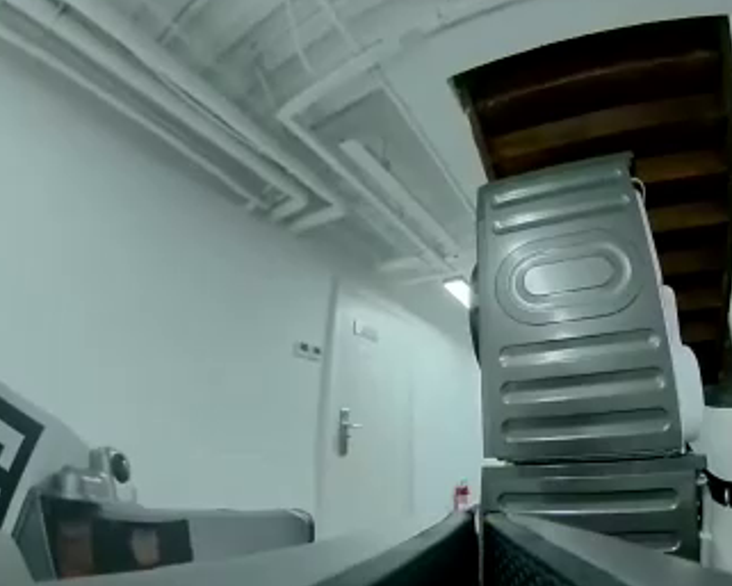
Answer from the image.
I'd like the distance from the camera to the spot at (464, 402). A rough figure will do.
about 366 cm

Please tell me whether the spot at (568, 128) or the spot at (302, 270) is farther from the camera.
the spot at (302, 270)

The spot at (201, 409) or the spot at (468, 386): which one is farther away from the camera?
the spot at (468, 386)

